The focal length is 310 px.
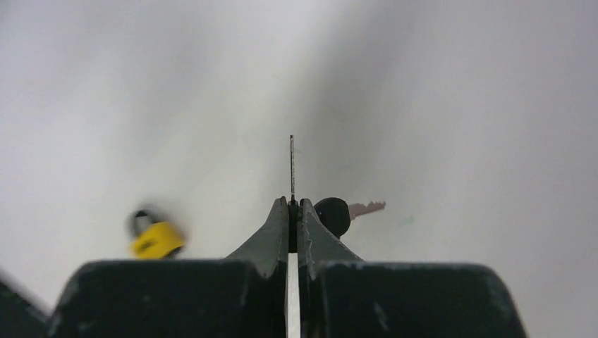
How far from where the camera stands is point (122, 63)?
0.35 m

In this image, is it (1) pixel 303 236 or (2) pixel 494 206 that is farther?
(2) pixel 494 206

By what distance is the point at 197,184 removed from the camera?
0.33 meters

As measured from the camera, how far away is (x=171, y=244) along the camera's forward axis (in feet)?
1.00

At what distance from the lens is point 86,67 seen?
0.35m

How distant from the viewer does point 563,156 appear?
0.967ft

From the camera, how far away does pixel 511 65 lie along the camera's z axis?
0.30 meters

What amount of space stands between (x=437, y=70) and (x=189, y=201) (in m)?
0.30

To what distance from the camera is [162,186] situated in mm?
336

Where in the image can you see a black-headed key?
(331,215)

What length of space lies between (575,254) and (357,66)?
0.28 metres

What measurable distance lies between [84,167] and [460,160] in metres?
0.41

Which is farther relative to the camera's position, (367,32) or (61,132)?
(61,132)

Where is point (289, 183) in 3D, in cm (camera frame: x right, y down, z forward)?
(-0.8, 1.4, 32.2)

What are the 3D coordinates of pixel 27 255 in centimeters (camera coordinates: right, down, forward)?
(-31.3, 9.9, 35.1)

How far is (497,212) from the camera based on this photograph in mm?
299

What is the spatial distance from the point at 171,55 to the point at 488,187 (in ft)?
1.20

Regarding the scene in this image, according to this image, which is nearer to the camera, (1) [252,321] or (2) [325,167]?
(1) [252,321]
